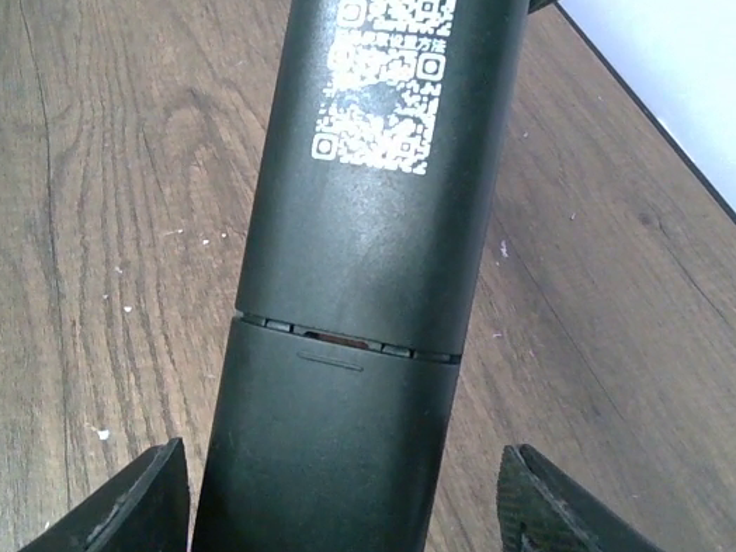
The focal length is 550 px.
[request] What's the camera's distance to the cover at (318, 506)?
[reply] 3.3 inches
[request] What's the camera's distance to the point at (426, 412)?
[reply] 3.4 inches
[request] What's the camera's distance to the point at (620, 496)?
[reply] 12.0 inches
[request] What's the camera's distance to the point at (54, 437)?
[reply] 9.8 inches
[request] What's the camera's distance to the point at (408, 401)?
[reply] 3.4 inches
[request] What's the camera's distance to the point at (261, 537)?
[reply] 3.3 inches
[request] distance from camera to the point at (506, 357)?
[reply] 13.3 inches
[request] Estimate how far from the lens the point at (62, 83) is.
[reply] 14.7 inches
